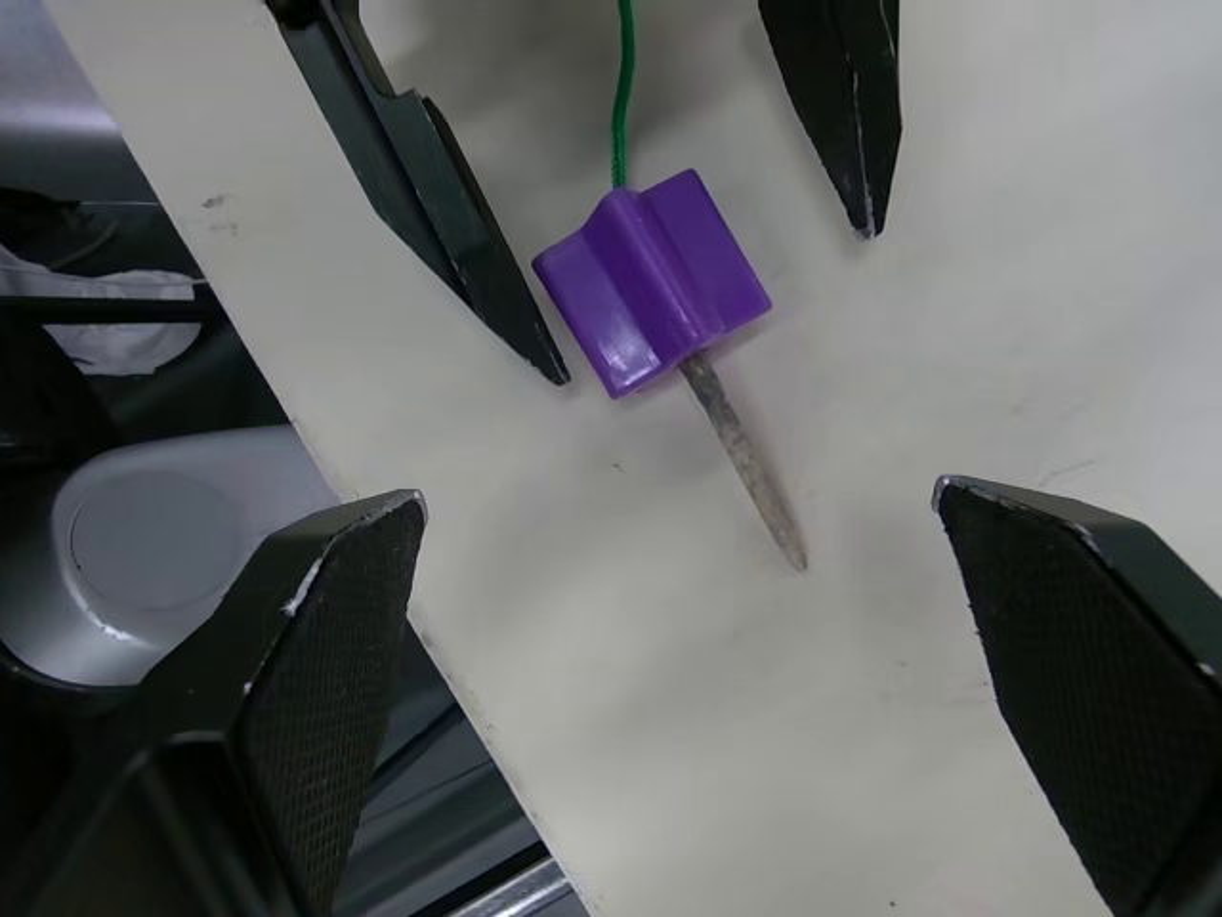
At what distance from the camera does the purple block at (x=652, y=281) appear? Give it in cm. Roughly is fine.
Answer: 13
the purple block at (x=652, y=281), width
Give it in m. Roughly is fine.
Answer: 0.03
